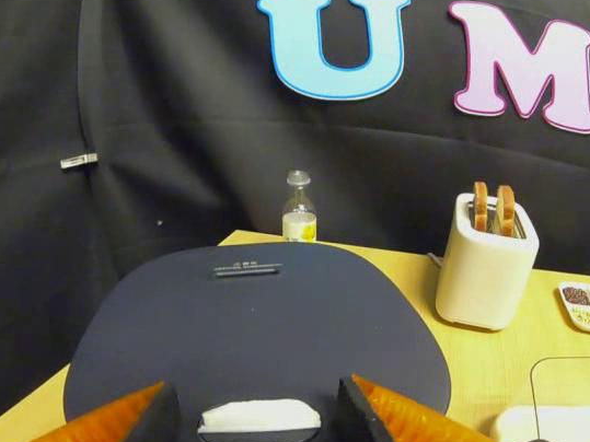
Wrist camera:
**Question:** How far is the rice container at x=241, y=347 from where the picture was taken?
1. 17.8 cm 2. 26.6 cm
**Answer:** 1

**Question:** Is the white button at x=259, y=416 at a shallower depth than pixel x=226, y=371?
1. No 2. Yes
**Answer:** 2

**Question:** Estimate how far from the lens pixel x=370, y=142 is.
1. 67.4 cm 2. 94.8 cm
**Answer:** 1

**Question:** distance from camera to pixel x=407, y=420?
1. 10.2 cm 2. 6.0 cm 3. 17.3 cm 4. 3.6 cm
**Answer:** 1

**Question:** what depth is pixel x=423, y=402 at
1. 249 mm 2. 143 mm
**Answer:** 2

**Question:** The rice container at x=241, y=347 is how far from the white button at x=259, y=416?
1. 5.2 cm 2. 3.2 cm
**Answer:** 1

